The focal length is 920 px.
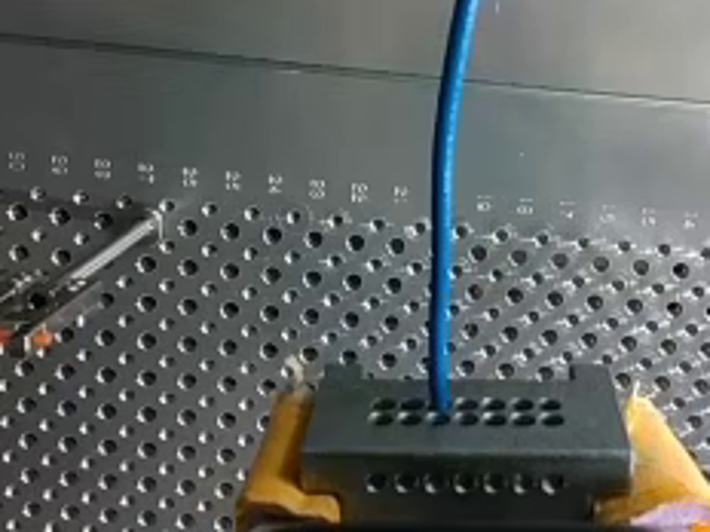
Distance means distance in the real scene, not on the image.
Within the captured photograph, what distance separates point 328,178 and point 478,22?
10.0cm

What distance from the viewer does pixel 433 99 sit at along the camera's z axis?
0.426m

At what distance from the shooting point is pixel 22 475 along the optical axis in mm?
500

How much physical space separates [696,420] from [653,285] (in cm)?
7.8

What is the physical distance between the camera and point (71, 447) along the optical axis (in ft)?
1.622

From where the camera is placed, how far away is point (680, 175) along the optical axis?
425 millimetres

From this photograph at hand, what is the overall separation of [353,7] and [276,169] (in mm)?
82

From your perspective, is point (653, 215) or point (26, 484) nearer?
point (653, 215)

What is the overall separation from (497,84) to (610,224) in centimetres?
8.7

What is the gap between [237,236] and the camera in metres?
0.454

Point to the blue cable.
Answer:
(448,209)

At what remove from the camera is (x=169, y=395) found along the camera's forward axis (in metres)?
0.483

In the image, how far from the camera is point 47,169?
453 millimetres

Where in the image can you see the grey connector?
(469, 432)

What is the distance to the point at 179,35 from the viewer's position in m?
0.430

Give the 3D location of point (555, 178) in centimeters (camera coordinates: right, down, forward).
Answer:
(9.5, -4.2, 43.1)

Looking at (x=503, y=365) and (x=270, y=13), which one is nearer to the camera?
(x=270, y=13)

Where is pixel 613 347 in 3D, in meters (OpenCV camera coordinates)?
(0.130, 0.041, 0.452)

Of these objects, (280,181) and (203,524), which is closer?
(280,181)
